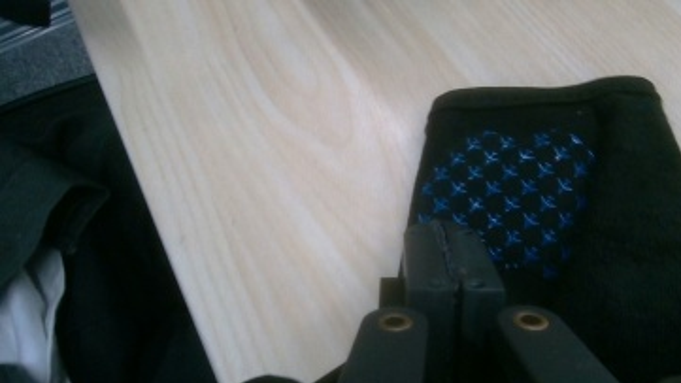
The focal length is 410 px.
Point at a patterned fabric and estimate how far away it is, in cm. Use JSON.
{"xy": [506, 183], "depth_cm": 10.7}
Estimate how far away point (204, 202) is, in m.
0.127
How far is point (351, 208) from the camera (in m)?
0.125
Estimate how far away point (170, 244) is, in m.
0.122
